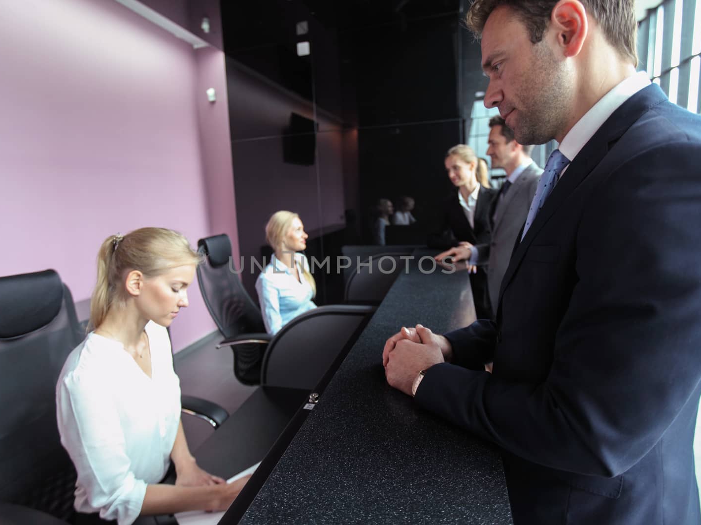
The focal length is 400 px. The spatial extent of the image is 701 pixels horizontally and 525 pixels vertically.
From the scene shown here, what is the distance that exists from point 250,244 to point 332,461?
400cm

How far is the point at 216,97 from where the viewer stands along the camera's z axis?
423cm

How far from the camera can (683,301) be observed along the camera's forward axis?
0.48 metres

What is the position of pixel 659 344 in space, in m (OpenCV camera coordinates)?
(0.37, 0.10, 0.49)

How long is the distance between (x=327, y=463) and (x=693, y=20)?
3.03 m

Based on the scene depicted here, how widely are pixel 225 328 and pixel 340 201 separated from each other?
2.20m

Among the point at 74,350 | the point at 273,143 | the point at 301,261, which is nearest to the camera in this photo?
the point at 74,350

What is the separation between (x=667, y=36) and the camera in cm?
245

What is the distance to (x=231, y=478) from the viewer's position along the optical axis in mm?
1277

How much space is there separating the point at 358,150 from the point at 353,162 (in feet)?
0.44

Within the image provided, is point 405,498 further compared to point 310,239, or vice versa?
point 310,239

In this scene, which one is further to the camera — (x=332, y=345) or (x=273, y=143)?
(x=273, y=143)

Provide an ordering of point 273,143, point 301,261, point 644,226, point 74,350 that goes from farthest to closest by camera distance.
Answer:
point 273,143 → point 301,261 → point 74,350 → point 644,226

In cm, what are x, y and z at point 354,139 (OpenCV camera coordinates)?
(4, -127, 409)

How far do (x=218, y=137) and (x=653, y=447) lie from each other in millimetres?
4475

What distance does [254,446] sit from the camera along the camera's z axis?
1.45 m

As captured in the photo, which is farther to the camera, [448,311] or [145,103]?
[145,103]

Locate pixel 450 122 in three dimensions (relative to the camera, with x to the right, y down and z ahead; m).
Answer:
(0.96, -1.34, 3.82)

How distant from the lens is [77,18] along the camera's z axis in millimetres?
2852

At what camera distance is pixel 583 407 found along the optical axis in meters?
0.53

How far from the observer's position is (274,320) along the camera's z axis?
2.56 meters

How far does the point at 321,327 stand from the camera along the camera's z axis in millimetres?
1739

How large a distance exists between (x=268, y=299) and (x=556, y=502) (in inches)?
83.1
